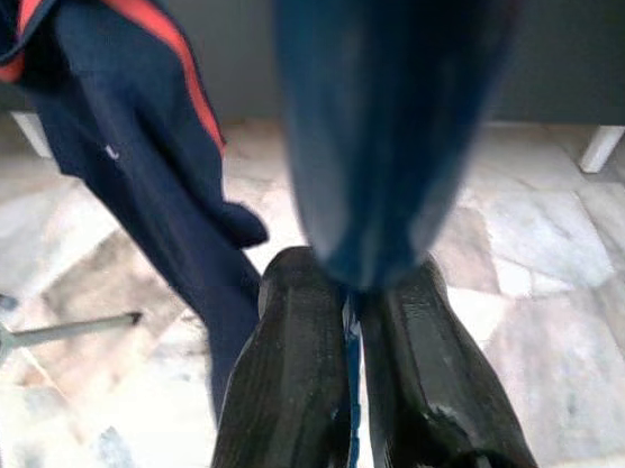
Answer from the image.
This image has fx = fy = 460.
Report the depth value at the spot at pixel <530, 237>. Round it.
approx. 42 in
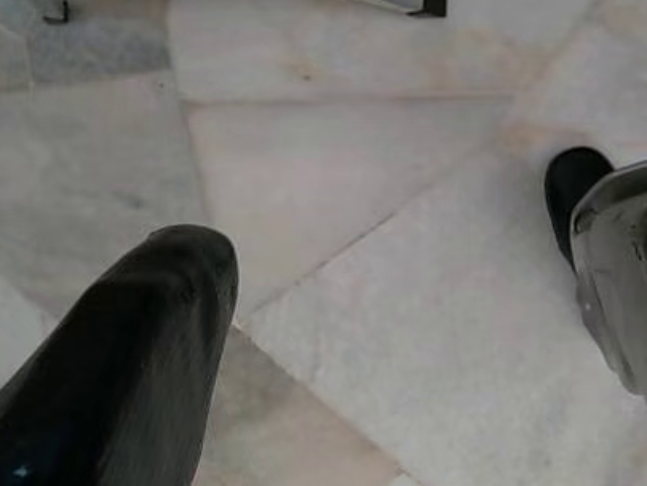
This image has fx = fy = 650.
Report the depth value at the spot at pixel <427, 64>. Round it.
approx. 24 in
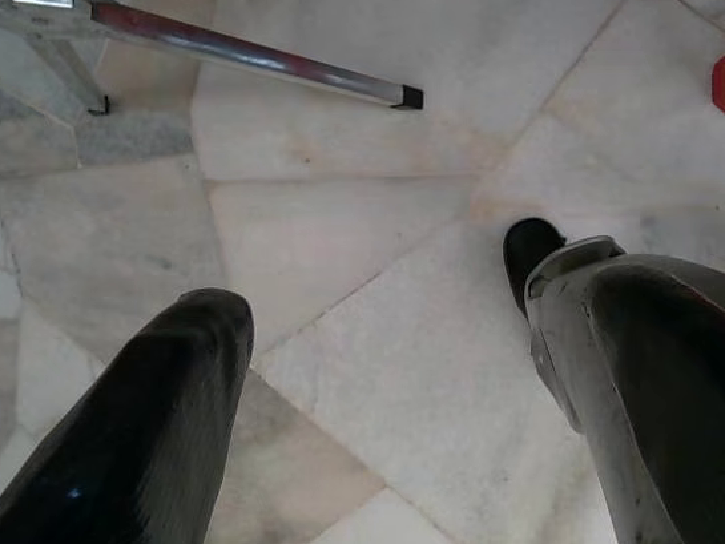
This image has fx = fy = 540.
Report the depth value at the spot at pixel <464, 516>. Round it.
approx. 26 in
